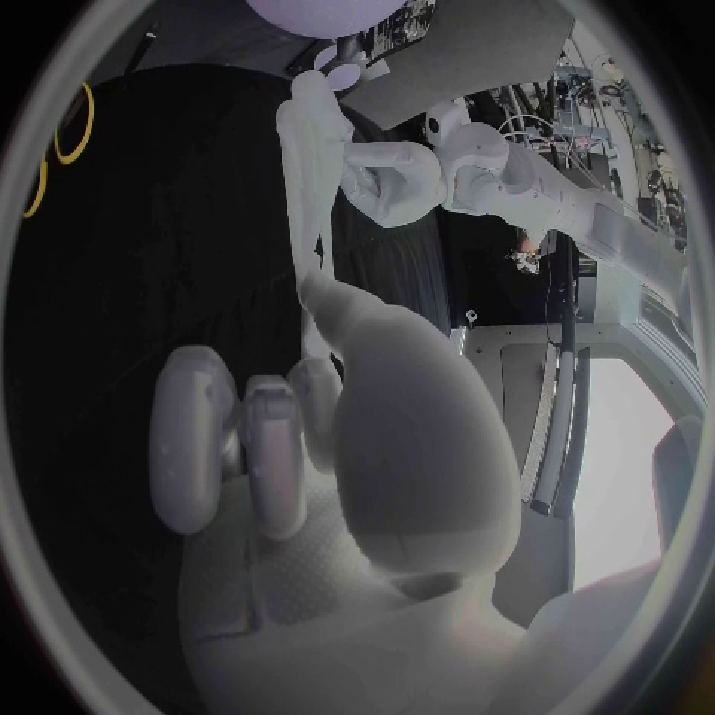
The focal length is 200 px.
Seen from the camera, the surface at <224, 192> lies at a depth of 1.4 feet.
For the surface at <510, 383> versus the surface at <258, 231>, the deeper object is the surface at <510, 383>.
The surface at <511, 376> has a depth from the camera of 5.6 feet.
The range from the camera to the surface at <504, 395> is 5.3 feet.
